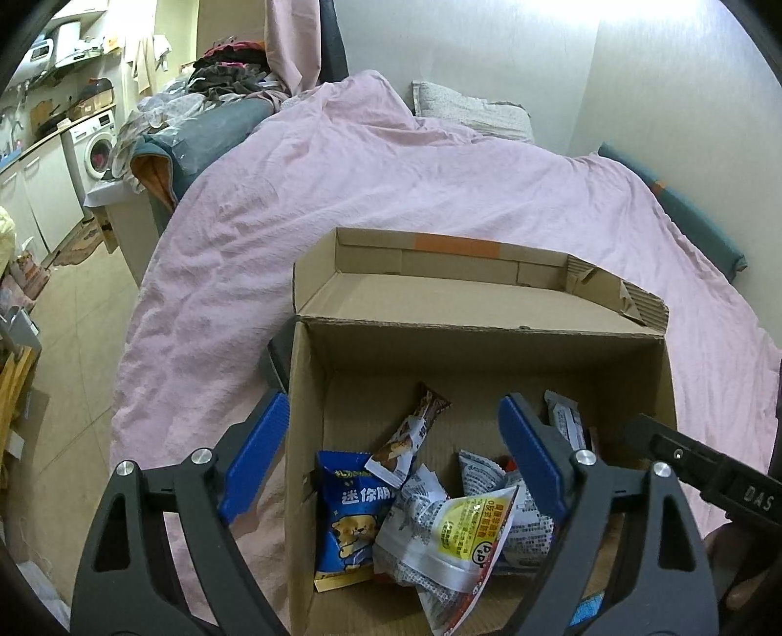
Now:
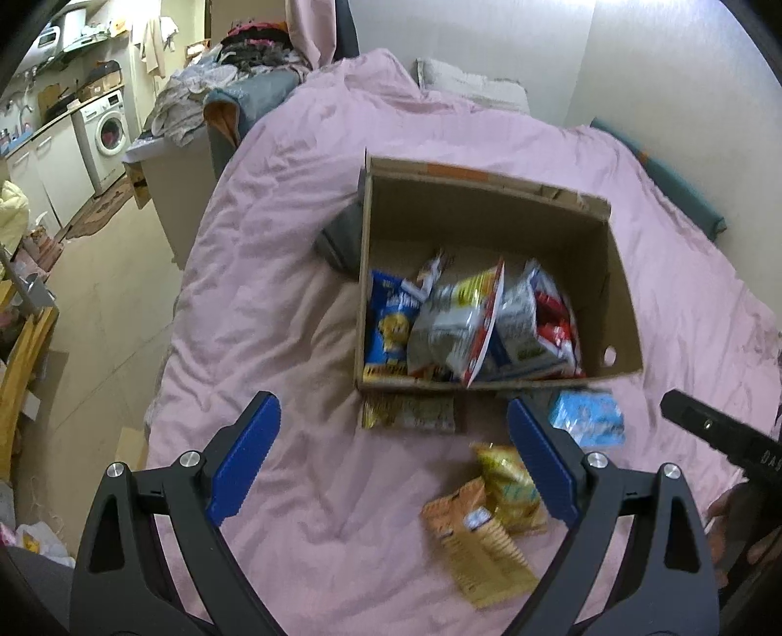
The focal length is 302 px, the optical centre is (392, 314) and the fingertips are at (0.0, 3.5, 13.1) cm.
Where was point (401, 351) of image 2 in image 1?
[364, 548]
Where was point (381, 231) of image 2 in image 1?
[341, 369]
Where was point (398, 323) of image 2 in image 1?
[358, 526]
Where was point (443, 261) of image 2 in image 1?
[429, 416]
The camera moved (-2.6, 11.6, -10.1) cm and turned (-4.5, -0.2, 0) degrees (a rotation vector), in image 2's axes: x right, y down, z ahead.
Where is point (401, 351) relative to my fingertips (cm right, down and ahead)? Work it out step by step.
Match in image 1: (364, 548)
Lens distortion: too large to triangulate
Estimated depth ≈ 27.2 cm
Right of the camera = (x - centre x) × depth / focal length = (401 - 392) × 27.2 / 302 = 0.8 cm
Down from the camera = (y - centre y) × depth / focal length = (351 - 314) × 27.2 / 302 = 3.3 cm
Offset = (right, down, depth) - fingertips = (0.8, 3.3, 27.2) - (0.0, 3.5, 13.1) = (0.8, -0.2, 14.1) cm
If I closed now, would that point be between the fingertips? no
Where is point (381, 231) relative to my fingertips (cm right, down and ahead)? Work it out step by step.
Match in image 1: (341, 369)
Lens distortion: small
Without the rotation = (341, 369) rotated by (4.5, 0.2, 0) degrees = (343, 345)
Disparity in y = 345 - 231 = 114 px
Pixels from centre = 345 - 314 = 31 px
Depth = (focal length × move down - pixels from centre × move ahead) / disparity = (302 × 11.6 - 31 × (-10.1)) / 114 = (3503.2 - (-313.1)) / 114 = 3816.3 / 114 = 33.5 cm
Right of the camera ≈ -1.2 cm
Down from the camera ≈ -9.4 cm
Offset = (right, down, depth) - fingertips = (-1.2, -9.4, 33.5) - (0.0, 3.5, 13.1) = (-1.2, -12.9, 20.4) cm
If I closed now, would that point be between the fingertips? no
